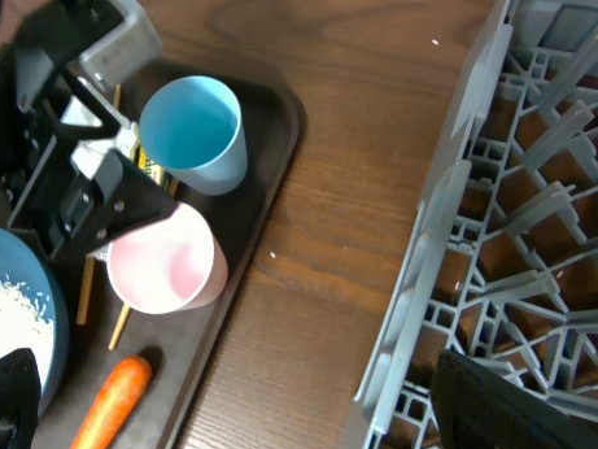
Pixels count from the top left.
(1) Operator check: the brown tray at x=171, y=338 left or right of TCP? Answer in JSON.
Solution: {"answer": "left"}
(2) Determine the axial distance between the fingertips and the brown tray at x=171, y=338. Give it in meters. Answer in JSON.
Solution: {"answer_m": 0.213}
